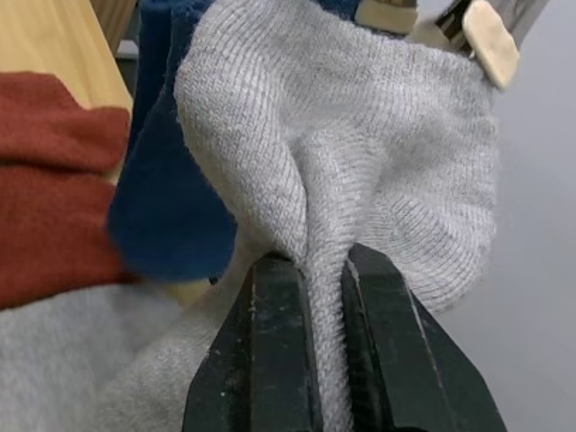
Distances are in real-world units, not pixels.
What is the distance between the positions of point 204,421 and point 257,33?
0.08 meters

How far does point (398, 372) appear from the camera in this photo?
6.6cm

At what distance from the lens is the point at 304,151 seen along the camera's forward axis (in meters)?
0.10

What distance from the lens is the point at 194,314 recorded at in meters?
0.11

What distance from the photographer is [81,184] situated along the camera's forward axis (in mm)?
321

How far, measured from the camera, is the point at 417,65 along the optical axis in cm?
12.4

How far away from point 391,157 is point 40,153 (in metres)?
0.26

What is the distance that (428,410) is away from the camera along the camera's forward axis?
62 millimetres

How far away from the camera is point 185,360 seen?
10.4cm

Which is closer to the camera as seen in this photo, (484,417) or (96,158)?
(484,417)

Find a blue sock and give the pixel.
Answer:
(163, 184)

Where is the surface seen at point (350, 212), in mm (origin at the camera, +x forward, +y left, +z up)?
(98, -11, 1)

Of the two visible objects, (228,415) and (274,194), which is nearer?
(228,415)

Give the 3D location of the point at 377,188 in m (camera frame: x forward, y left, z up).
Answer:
(0.112, -0.018, 0.006)

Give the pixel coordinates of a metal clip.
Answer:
[480,14]

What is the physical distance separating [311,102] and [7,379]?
0.20 metres

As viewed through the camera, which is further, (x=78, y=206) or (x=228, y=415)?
(x=78, y=206)

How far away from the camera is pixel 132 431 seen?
0.10 meters

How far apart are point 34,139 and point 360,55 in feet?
0.86
